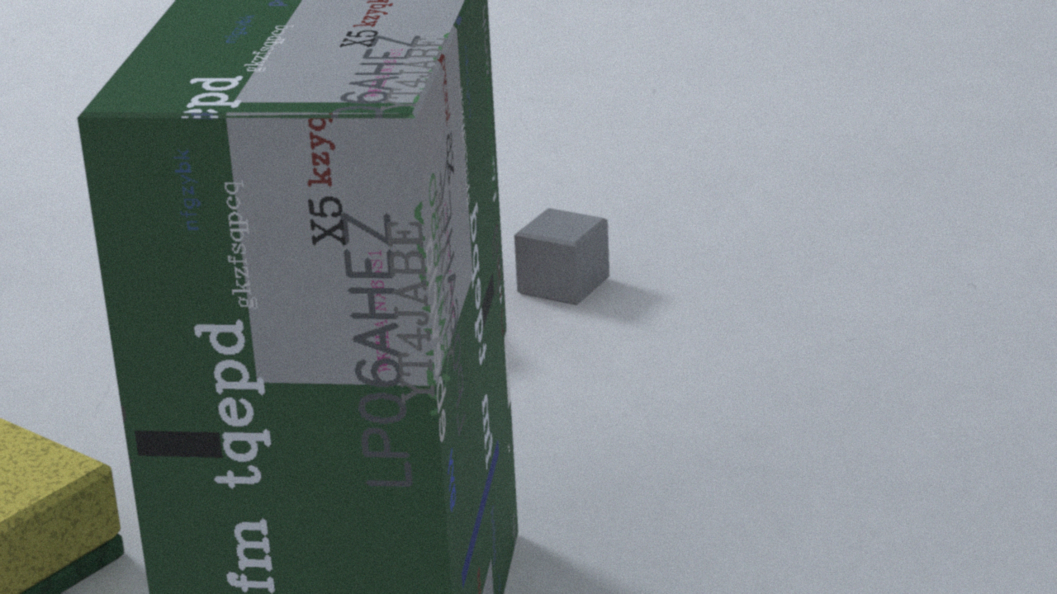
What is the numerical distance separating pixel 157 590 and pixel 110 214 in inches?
3.51

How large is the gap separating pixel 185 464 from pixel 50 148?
1.292ft

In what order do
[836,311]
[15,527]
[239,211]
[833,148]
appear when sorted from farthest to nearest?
1. [833,148]
2. [836,311]
3. [15,527]
4. [239,211]

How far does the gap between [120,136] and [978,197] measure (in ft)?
1.294

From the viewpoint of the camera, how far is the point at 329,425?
435mm

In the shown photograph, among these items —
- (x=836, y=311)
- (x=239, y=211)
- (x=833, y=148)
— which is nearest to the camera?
(x=239, y=211)

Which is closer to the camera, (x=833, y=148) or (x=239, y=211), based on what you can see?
(x=239, y=211)

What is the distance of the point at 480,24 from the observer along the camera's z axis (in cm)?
47.8

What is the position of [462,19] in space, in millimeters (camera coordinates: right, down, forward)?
(-14, -59, 454)

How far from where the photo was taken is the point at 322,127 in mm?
405

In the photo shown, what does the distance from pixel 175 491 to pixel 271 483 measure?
0.021 meters

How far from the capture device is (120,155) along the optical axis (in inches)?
16.27

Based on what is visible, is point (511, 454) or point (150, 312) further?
point (511, 454)

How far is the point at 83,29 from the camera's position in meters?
0.934

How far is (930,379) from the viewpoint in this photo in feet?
2.023

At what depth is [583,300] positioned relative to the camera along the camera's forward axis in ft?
2.208

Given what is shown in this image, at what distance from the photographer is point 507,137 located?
2.620 ft

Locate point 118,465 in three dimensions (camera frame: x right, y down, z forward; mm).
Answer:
(-115, 47, 594)

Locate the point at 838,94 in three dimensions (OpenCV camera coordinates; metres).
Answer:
(0.120, -0.078, 0.822)

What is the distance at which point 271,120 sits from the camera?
0.406 m

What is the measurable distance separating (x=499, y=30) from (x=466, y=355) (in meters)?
0.460

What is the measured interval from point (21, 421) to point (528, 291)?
0.163 meters

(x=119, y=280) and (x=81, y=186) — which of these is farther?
(x=81, y=186)
